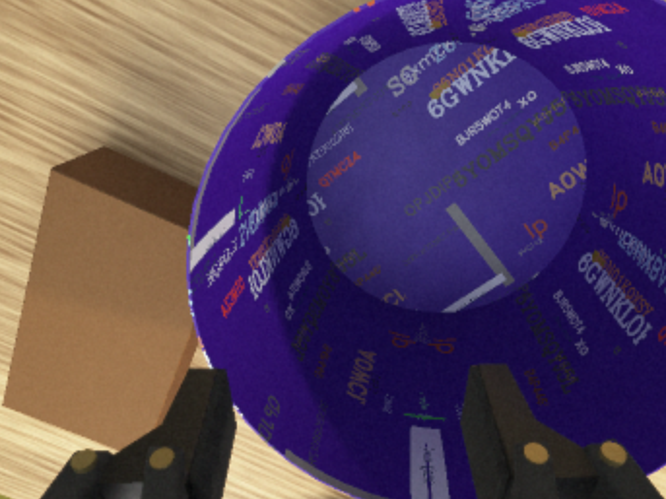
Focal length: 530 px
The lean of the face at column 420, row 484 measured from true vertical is 0°.
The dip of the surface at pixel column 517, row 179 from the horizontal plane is 0°.
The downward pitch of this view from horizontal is 67°.
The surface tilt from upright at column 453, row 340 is 16°.
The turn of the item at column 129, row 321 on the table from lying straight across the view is 66°.
